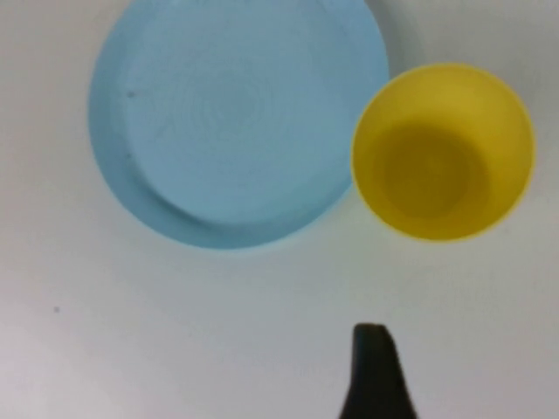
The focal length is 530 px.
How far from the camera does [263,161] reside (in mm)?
330

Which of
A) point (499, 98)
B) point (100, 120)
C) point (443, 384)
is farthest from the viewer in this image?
point (100, 120)

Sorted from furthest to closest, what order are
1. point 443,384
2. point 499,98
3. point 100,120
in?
point 100,120 → point 443,384 → point 499,98

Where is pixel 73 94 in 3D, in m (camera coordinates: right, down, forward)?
(-0.137, -0.084, 0.367)

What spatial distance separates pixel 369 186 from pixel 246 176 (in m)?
0.08

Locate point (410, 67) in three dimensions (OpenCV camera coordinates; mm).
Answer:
(82, -89, 318)

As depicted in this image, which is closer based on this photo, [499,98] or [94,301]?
[499,98]

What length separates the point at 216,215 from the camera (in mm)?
335

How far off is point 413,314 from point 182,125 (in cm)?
18.6

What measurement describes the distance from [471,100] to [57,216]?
0.885ft

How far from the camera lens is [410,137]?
30.7 centimetres

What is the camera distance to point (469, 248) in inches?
11.84

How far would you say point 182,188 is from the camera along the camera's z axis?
0.34m

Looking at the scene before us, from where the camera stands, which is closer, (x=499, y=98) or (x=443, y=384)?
(x=499, y=98)

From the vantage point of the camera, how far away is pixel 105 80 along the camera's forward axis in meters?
0.35

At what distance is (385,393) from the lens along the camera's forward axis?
3.34 inches

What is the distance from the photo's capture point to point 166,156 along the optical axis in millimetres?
345

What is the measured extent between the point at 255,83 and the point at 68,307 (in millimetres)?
192

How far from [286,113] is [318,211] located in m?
0.07

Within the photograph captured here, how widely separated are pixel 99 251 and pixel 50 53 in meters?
0.15

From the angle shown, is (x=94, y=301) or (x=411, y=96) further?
(x=94, y=301)

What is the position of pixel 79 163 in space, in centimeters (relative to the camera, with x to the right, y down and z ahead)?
(-13.1, -3.5, 36.1)

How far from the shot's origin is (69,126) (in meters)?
0.37
